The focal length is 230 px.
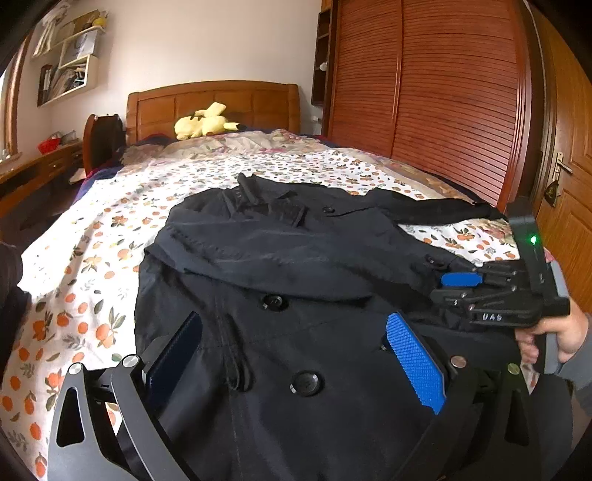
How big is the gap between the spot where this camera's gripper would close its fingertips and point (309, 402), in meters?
0.088

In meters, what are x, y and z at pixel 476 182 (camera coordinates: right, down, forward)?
(0.747, -0.274, 0.687)

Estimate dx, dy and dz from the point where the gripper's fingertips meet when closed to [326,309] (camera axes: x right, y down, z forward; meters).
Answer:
(0.033, 0.030, 0.102)

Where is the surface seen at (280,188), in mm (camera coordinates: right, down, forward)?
(-37, -148, 551)

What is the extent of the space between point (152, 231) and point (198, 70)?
1797 millimetres

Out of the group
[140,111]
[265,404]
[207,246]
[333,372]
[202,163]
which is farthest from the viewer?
[140,111]

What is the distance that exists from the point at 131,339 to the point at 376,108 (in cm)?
147.4

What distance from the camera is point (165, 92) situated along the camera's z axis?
1.269 m

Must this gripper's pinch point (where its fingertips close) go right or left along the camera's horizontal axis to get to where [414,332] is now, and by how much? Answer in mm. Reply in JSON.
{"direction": "right", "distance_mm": 53}

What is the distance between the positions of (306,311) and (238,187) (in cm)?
42.3

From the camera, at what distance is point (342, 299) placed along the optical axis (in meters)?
0.237

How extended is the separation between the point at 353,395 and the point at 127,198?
2.189 ft

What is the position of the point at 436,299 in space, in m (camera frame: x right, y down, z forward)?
(0.163, 0.059, 0.222)

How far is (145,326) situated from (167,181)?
0.625 m

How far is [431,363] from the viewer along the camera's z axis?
0.065m

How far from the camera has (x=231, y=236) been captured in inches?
13.88

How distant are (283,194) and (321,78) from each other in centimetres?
184.4

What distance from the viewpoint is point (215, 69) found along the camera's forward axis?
137.6cm

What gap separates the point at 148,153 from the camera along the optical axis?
114.8cm

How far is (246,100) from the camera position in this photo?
156.5 centimetres

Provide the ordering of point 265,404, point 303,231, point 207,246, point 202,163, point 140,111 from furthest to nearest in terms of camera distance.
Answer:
1. point 140,111
2. point 202,163
3. point 303,231
4. point 207,246
5. point 265,404

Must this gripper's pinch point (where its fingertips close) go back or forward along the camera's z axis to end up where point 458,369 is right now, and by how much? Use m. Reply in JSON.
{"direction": "back", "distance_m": 0.074}

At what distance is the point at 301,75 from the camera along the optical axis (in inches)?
66.25

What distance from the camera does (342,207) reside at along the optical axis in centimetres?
48.7

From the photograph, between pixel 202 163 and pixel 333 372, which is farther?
pixel 202 163

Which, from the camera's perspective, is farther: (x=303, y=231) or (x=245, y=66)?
(x=245, y=66)

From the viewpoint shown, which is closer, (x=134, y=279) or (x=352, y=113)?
(x=134, y=279)
